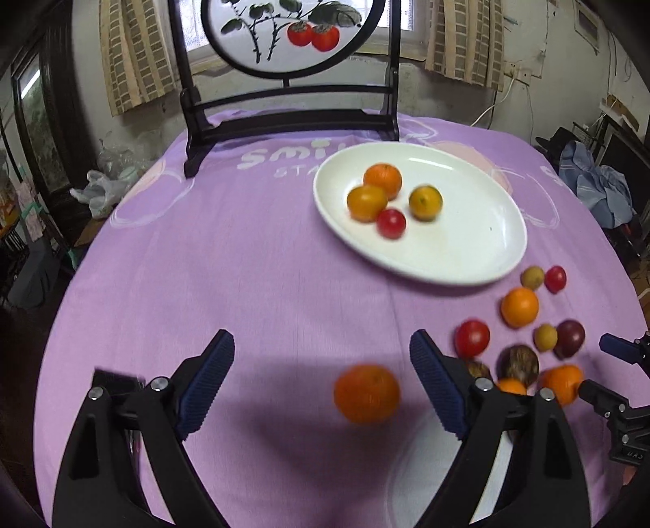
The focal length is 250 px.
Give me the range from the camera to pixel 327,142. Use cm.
That's 38.5 cm.
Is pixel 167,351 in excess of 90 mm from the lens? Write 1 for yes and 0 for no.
1
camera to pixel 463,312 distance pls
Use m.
The camera is 0.195 m from pixel 463,312.
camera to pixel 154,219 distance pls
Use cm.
Approximately 28.2 cm.
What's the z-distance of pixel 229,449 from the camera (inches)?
I'd say 5.3 in.
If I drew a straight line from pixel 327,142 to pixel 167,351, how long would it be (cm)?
37.9 cm
